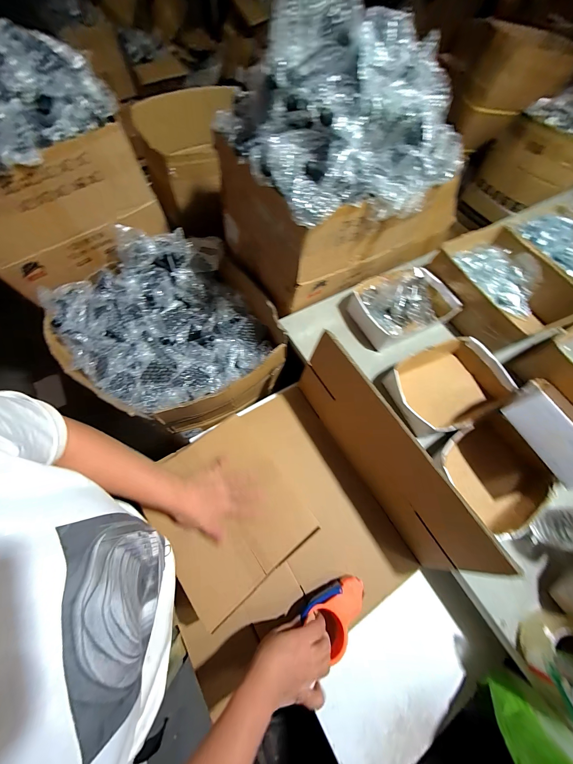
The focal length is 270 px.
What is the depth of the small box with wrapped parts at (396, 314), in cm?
72.4
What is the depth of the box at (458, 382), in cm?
63.0
